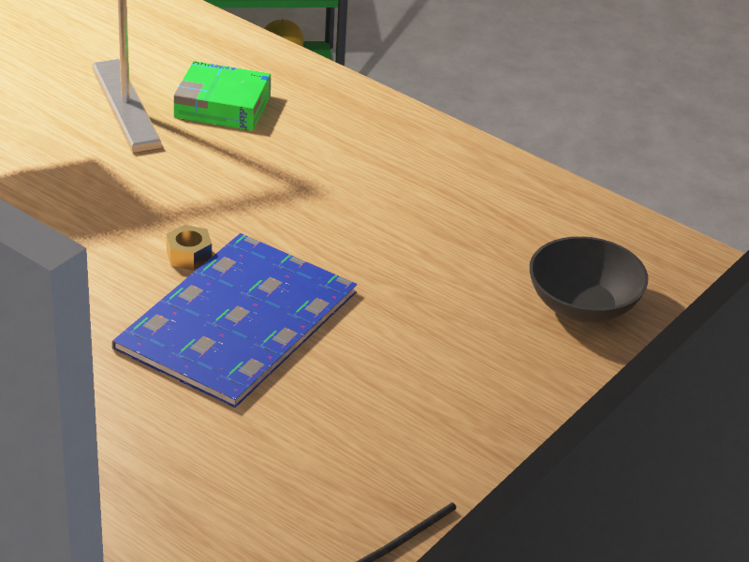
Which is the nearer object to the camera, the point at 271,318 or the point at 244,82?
the point at 271,318

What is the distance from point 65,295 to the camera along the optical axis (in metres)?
0.740

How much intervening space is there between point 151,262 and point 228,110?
0.236 meters

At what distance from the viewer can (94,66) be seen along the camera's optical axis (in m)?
1.926

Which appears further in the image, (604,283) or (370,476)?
(604,283)

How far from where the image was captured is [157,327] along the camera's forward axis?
160.3cm

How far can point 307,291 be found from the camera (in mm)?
1653

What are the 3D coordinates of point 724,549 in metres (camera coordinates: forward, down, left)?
(1.776, 0.260, -0.339)

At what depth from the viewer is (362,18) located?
3739 mm

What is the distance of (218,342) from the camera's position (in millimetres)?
1591

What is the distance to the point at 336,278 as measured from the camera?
1670 millimetres

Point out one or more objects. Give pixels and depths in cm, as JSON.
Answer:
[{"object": "nut", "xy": [188, 246], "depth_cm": 170.8}, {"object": "box", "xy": [222, 96], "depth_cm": 186.3}]

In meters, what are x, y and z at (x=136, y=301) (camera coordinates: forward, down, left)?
(1.644, 0.018, 0.214)

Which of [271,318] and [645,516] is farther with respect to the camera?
[271,318]

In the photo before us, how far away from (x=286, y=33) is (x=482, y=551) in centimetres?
237.4

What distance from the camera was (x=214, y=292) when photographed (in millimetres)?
1644

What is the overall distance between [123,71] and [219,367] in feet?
1.382

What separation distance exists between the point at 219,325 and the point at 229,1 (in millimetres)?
1799
